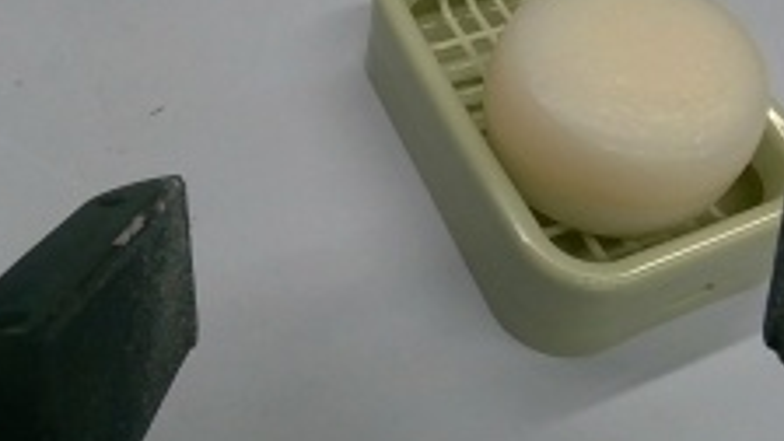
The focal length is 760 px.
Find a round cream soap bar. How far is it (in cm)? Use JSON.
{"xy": [624, 85], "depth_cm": 17.1}
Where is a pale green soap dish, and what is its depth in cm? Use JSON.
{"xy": [579, 288], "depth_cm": 16.6}
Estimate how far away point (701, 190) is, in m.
0.17
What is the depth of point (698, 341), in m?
0.19
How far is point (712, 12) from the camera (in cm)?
18.6
